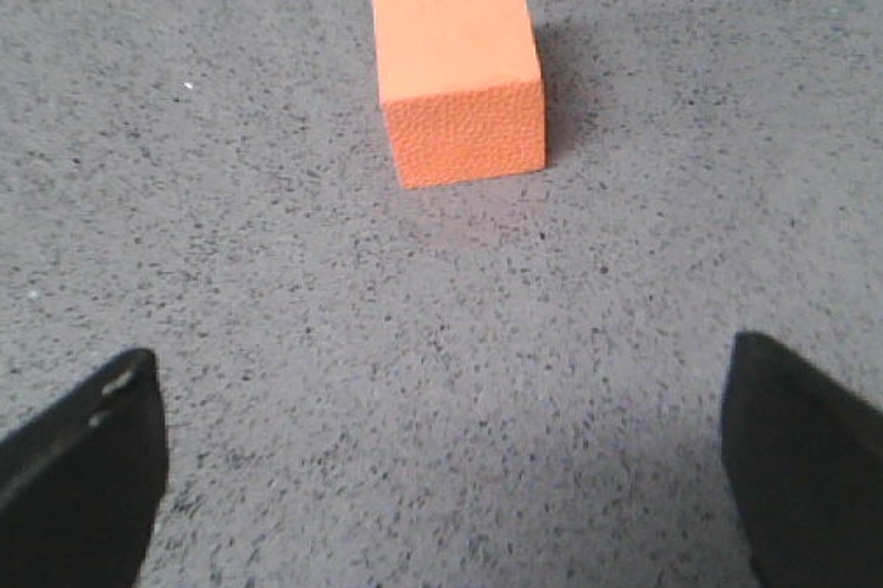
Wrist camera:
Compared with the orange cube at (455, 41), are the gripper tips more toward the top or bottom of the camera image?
Bottom.

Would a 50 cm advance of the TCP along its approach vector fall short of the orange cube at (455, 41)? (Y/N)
N.

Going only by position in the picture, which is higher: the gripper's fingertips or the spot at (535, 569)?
The gripper's fingertips.

